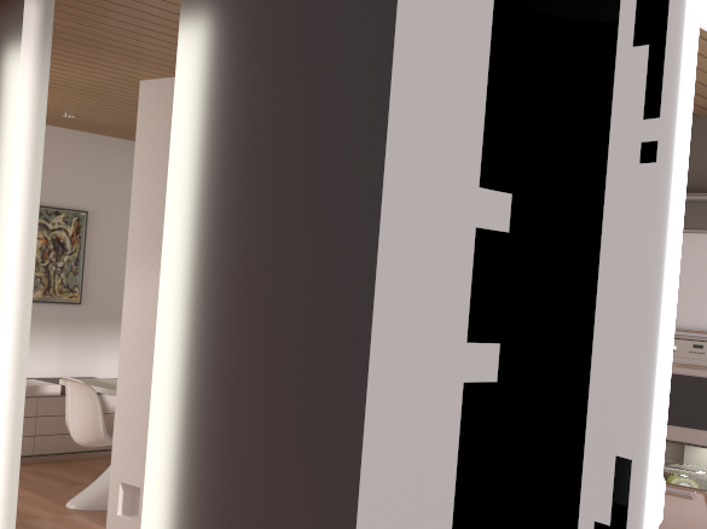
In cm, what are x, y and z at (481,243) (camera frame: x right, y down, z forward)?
(30, -5, 249)

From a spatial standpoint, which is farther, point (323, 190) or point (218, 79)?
point (218, 79)

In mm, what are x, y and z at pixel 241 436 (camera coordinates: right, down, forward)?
(-257, 394, 2439)

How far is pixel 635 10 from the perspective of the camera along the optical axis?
9.81 feet

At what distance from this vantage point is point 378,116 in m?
2.23

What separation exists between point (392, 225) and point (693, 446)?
14.5ft

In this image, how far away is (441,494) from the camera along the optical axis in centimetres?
242

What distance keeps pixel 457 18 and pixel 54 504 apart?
548 cm

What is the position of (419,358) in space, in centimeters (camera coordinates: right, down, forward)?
(14, 20, 233)

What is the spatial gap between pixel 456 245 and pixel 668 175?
108 cm

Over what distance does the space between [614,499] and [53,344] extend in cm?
680

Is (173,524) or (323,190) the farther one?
(173,524)

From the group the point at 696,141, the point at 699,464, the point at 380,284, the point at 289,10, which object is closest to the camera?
the point at 380,284

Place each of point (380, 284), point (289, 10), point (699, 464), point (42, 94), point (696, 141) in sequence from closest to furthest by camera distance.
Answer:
point (380, 284) → point (289, 10) → point (42, 94) → point (696, 141) → point (699, 464)

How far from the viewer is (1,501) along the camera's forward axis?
317 centimetres

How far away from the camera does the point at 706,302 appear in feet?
20.0

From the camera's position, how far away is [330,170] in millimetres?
2311

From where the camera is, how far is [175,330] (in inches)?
103

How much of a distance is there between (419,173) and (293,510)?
780 millimetres

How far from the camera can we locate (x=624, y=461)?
3.08 metres

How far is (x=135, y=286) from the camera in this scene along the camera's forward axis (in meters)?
6.36

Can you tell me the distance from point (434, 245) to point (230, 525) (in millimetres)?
795

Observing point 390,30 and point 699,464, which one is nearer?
point 390,30
